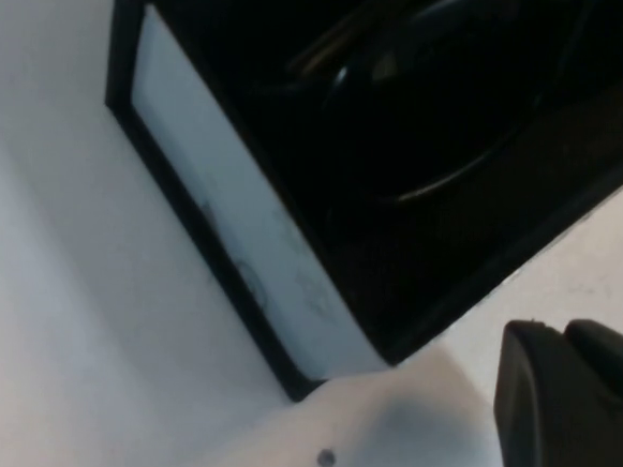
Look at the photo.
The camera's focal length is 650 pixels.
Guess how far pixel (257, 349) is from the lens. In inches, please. 4.6 in
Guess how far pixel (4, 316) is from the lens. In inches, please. 4.1 in
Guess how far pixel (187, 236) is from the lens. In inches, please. 4.6 in
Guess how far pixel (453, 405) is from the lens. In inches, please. 4.9 in
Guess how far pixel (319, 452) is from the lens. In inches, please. 4.5 in
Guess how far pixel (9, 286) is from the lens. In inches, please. 4.2 in
